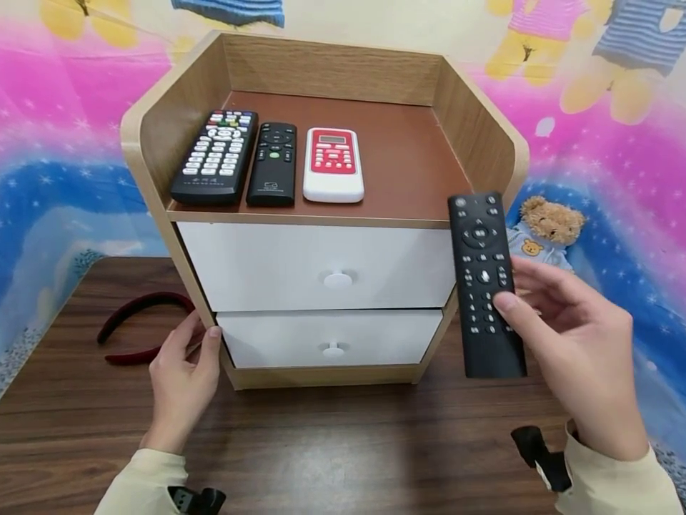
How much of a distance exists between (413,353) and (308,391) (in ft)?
0.642

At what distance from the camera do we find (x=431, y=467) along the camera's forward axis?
52.1 centimetres

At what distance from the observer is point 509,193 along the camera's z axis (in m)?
0.293

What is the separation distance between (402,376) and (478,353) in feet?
1.149

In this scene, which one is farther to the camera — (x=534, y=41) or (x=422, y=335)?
(x=534, y=41)

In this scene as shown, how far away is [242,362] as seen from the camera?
20.16 inches

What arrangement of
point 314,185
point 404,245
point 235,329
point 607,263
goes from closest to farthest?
point 314,185
point 404,245
point 235,329
point 607,263

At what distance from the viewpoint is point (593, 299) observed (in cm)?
23.0

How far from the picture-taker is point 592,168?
2.240 feet

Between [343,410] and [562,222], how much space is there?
0.594m

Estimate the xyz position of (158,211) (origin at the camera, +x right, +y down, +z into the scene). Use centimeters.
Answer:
(-14.3, -4.0, 29.6)

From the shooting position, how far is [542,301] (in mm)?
279

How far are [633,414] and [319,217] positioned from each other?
0.279 metres

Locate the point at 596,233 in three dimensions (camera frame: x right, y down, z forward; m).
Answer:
(0.525, -0.056, 0.695)

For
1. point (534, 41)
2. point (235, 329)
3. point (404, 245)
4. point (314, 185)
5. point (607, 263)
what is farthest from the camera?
point (607, 263)

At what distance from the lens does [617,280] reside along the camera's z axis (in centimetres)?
60.6

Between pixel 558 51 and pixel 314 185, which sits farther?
pixel 558 51

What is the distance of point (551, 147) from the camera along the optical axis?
67.2cm

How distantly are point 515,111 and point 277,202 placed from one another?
53.0 centimetres

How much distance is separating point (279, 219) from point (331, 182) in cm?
6.1

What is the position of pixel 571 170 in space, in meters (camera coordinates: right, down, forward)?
(0.482, -0.203, 0.714)

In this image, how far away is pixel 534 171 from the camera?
71.1cm

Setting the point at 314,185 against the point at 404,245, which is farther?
the point at 404,245
